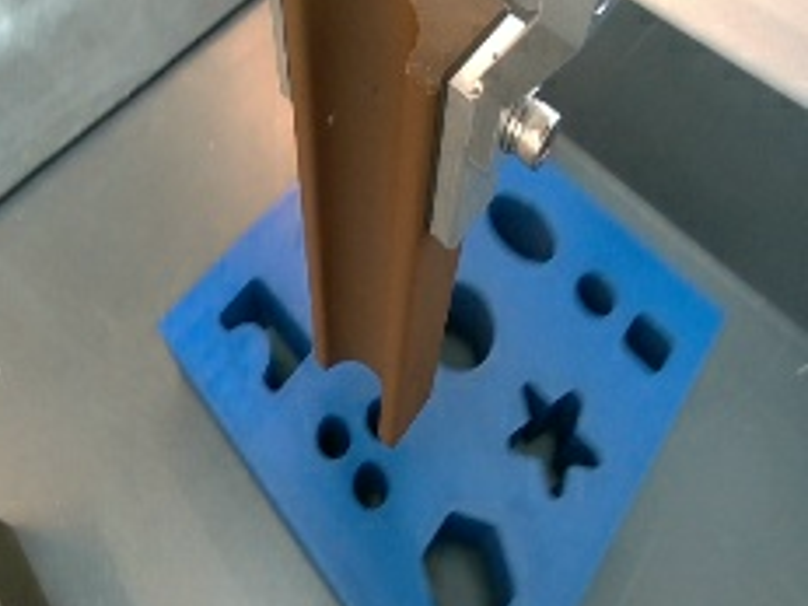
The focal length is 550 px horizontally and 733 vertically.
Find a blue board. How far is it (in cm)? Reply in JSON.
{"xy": [463, 551], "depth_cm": 29.6}
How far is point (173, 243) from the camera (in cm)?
38.5
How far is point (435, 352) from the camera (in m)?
0.20
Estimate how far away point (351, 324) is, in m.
0.21
